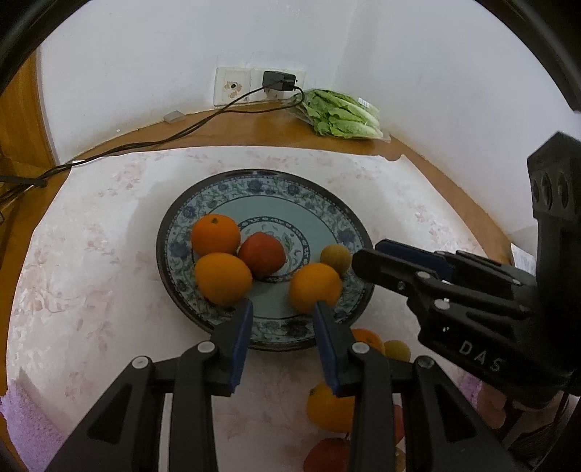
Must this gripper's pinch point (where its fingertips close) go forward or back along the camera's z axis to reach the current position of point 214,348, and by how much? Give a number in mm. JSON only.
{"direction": "back", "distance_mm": 55}

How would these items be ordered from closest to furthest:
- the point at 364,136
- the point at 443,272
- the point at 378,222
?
the point at 443,272 < the point at 378,222 < the point at 364,136

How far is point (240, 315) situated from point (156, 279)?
0.09 metres

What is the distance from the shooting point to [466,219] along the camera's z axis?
0.34m

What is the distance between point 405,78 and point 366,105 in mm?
197

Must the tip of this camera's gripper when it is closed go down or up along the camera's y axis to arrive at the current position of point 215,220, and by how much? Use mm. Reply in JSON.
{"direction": "up", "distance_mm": 54}

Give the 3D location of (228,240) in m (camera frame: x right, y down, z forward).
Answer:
(-0.035, -0.005, 0.146)

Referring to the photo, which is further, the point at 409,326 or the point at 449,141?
the point at 449,141

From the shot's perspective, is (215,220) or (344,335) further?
(215,220)

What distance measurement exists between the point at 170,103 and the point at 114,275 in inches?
13.71

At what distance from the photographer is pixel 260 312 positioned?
14.4 centimetres

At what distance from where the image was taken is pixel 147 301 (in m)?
0.13

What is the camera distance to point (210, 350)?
0.07 meters

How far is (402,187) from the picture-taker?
1.010 ft

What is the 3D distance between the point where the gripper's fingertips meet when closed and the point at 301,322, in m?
0.02

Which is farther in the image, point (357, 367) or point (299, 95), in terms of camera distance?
point (299, 95)

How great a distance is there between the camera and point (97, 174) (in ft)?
0.67

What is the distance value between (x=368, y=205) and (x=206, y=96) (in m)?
0.37

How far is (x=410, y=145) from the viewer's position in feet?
1.66

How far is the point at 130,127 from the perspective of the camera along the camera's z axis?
0.29 m

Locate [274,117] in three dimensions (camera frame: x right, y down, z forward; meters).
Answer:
(-0.013, -0.265, 0.396)

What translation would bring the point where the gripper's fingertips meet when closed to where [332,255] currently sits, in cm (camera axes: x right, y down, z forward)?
(3.7, -3.0, 2.7)

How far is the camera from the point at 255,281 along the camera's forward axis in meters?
0.16

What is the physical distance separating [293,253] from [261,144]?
0.21 m

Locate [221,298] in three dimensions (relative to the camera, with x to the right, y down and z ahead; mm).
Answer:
(-35, 30, 125)

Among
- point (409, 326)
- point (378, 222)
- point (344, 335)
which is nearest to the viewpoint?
point (344, 335)

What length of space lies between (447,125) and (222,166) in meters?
0.58
